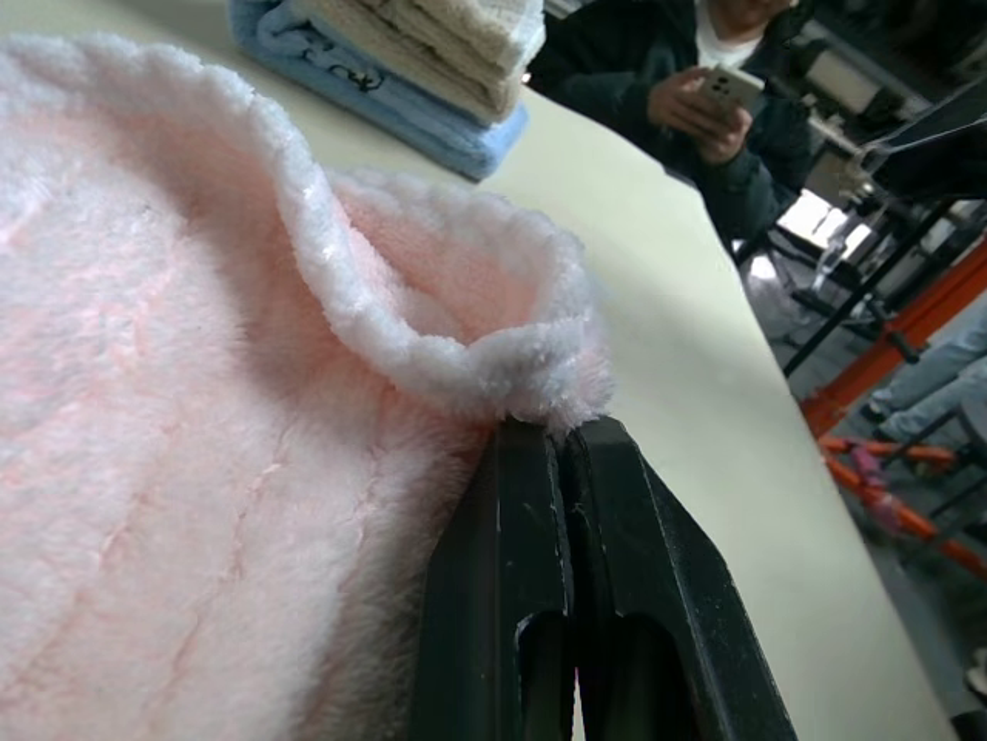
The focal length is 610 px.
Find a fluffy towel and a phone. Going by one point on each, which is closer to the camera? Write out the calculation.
Fluffy towel: at (310, 54), depth ≈ 30.8 cm
Phone: at (728, 85), depth ≈ 86.7 cm
Depths: 30.8 < 86.7
Closer to the camera: fluffy towel
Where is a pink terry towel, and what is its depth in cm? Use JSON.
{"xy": [266, 354], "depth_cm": 9.8}
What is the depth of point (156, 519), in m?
0.075
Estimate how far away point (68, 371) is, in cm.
8.2
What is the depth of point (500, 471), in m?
0.070
